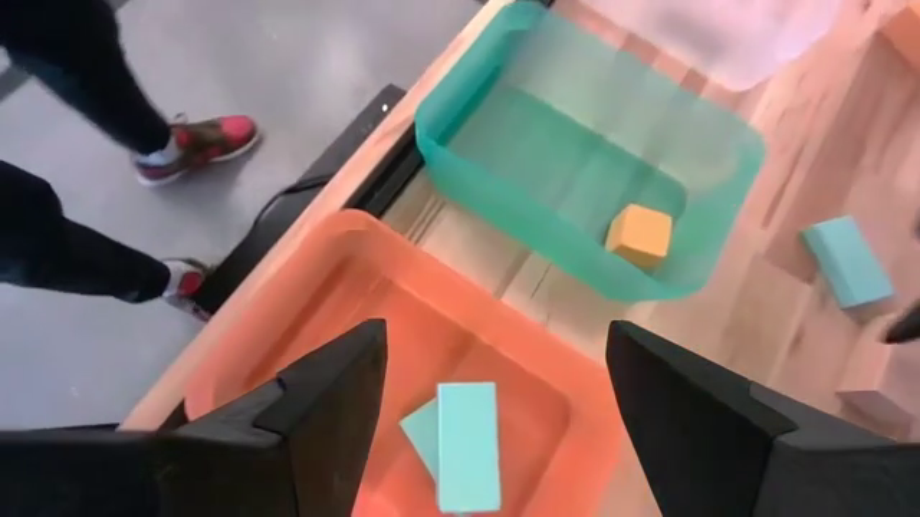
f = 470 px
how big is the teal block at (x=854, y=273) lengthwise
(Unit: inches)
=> 2.3 inches
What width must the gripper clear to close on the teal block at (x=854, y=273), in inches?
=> 1.4 inches
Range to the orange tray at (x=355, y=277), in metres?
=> 0.297 metres
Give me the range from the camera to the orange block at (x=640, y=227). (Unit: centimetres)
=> 29.2 centimetres
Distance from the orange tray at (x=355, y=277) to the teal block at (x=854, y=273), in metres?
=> 0.335 metres
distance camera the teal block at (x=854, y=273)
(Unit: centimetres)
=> 31.3 centimetres
